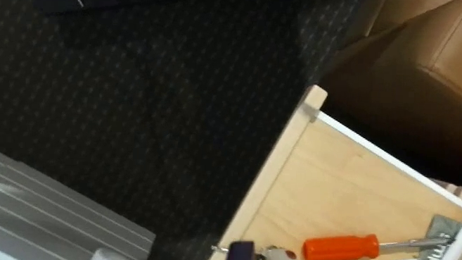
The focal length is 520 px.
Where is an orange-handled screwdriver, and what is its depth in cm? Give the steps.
Pixel: (344, 249)
Opposite edges: (303, 252), (452, 239)
Size in the image = √((452 - 303)² + (252 - 239)²) = 150 px
Actual size ≈ 18.9 cm
Distance = focal length · actual size / size in the image = 520 · 18.9 / 150 = 65.5 cm
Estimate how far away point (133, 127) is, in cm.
120.9
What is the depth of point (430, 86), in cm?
60.7
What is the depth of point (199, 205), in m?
1.27
